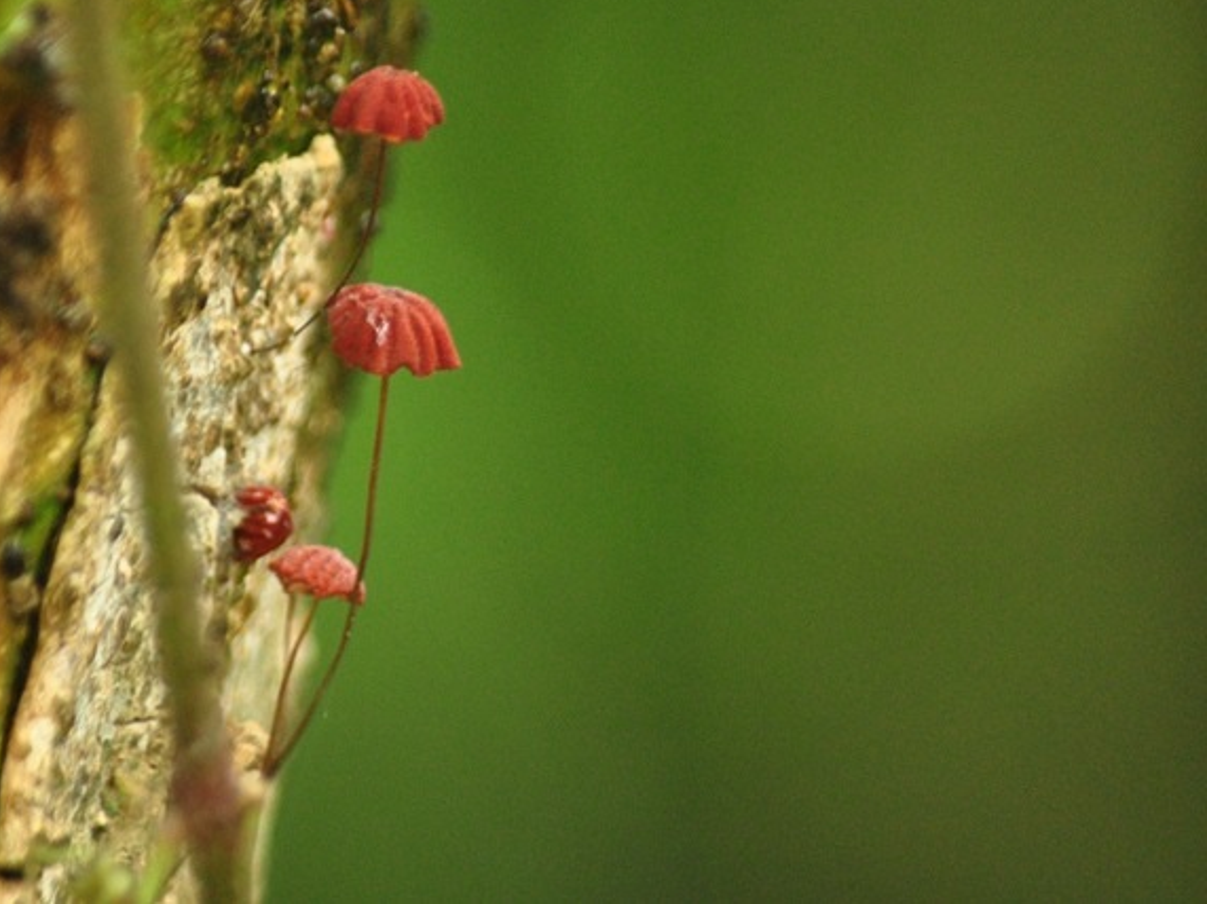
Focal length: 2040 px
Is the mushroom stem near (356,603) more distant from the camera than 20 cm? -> no
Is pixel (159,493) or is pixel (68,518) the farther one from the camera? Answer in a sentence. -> Measured from the camera, the farther of pixel (159,493) and pixel (68,518) is pixel (68,518).
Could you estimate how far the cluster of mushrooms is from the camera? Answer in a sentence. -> Relative to the camera, the cluster of mushrooms sits at a depth of 14.9 cm.
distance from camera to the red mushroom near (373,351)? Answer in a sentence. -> The red mushroom near (373,351) appears at a camera distance of 14.9 cm.
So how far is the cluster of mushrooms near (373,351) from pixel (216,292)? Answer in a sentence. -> Measured point to point, the cluster of mushrooms near (373,351) and pixel (216,292) are 1.3 cm apart.
